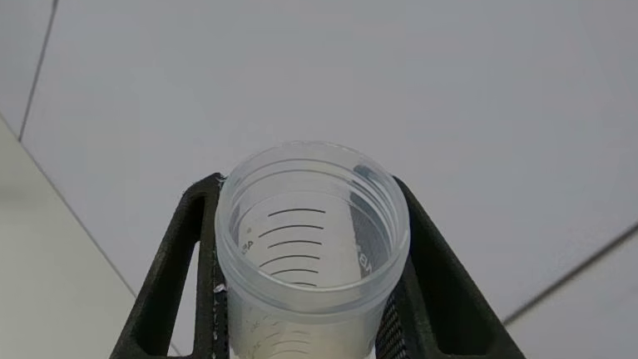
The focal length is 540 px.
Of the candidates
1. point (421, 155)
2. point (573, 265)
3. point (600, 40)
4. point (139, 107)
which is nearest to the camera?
point (600, 40)

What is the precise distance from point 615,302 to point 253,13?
24.2 cm

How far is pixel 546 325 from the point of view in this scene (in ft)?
0.906

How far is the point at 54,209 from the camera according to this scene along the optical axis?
1.571 ft

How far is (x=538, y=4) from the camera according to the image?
252mm

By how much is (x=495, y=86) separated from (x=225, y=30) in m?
0.164

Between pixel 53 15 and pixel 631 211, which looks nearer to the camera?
pixel 631 211

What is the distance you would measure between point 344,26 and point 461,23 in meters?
0.061

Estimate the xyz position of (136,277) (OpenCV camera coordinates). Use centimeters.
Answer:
(-15.8, 8.4, 44.9)

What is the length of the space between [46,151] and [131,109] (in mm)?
142

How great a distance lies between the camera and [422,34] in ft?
0.917

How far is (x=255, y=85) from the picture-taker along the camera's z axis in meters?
0.337

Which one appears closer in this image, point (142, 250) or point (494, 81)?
point (494, 81)

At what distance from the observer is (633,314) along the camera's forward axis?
0.258 meters

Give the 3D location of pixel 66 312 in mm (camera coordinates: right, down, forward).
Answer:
(-205, 107, 412)

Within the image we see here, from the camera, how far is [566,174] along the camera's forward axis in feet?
0.853

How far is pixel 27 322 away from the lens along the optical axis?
38.7 cm

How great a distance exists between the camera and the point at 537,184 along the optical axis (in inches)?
10.53

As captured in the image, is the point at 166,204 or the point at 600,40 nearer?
the point at 600,40

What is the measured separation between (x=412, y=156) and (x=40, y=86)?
345 mm

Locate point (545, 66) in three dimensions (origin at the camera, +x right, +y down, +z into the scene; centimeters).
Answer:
(9.8, -4.9, 25.5)

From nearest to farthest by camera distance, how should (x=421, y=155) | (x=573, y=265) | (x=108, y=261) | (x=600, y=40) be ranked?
1. (x=600, y=40)
2. (x=573, y=265)
3. (x=421, y=155)
4. (x=108, y=261)
